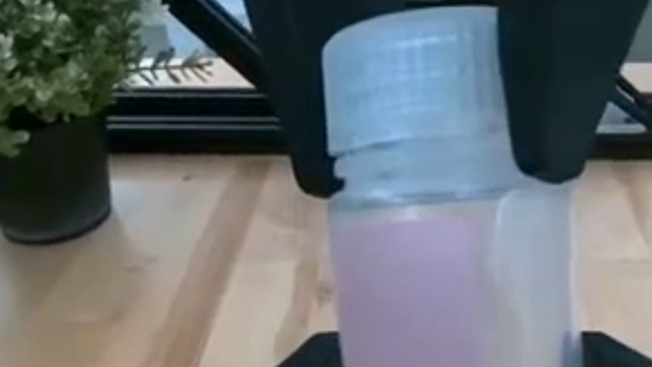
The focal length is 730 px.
In the real world, how long is the white cap in centimeters? Tell me briefly.
Lengthwise, the white cap comes in at around 2.3 cm.
Estimate how far from the lens the white cap is. Answer in centimeters. Tell me briefly.
The estimated depth of the white cap from the camera is 8.9 cm.
